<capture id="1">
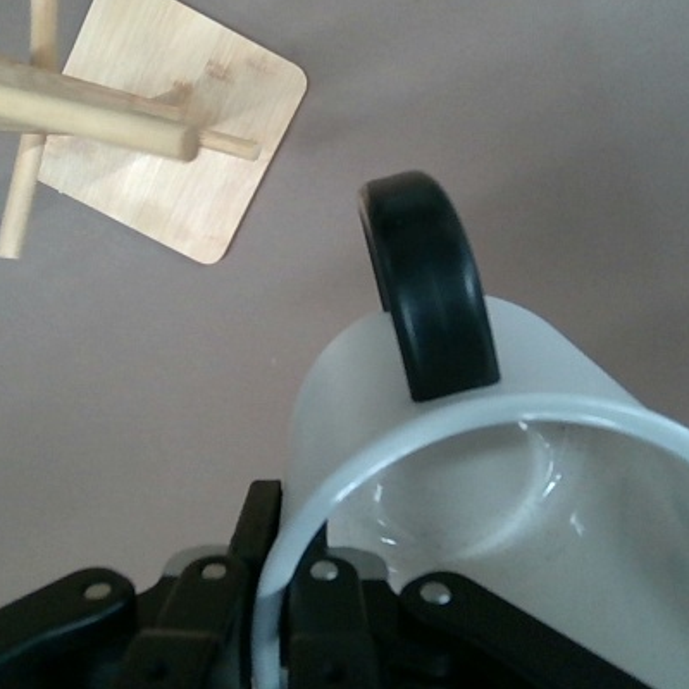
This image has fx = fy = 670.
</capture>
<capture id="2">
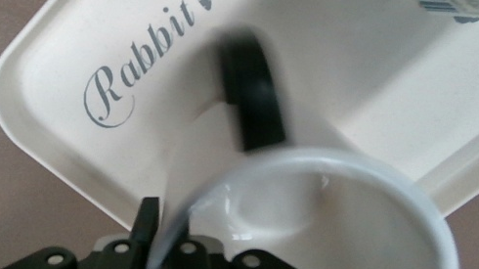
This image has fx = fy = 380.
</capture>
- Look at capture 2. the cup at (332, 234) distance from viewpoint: 18.4 centimeters
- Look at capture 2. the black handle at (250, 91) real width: 1.6 centimeters
